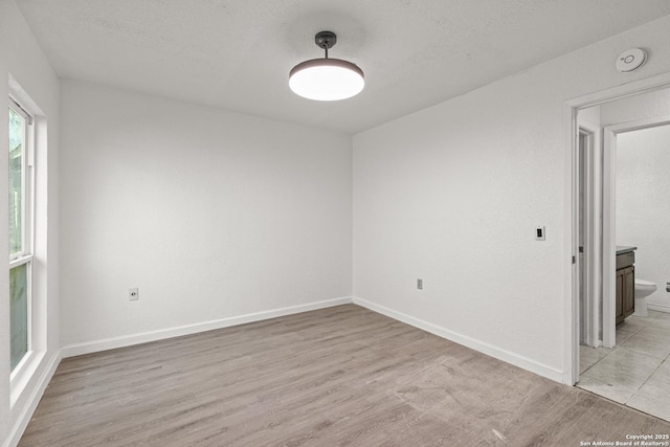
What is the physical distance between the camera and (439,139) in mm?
3523

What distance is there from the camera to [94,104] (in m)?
3.07

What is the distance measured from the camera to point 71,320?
299 centimetres

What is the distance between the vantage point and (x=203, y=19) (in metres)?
2.04

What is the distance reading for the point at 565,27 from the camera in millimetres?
2115

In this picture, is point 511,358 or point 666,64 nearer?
point 666,64

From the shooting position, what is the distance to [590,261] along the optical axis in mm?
3129

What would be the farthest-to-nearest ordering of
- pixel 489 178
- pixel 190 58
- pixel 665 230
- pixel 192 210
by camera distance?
1. pixel 665 230
2. pixel 192 210
3. pixel 489 178
4. pixel 190 58

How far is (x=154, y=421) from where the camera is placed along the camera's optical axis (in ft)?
6.70

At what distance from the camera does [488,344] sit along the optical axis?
3021 mm

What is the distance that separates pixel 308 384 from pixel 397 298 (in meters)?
1.89

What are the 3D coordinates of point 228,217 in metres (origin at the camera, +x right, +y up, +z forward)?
(-1.25, 0.07, 3.82)

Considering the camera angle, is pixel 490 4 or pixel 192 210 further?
pixel 192 210

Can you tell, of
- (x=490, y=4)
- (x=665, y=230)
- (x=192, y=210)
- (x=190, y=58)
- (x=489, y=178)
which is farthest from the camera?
(x=665, y=230)

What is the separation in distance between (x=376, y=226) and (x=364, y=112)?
1495mm

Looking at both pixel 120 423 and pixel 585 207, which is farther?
pixel 585 207

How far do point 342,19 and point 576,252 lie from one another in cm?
239

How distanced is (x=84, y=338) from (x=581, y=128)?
5.04 meters

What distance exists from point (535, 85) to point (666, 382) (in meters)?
2.49

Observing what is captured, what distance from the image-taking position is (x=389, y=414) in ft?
6.95

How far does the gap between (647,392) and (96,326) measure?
181 inches

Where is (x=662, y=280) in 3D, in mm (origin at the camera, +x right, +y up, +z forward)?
(4422, -764, 4375)

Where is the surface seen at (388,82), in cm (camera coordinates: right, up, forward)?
(50, 130, 298)
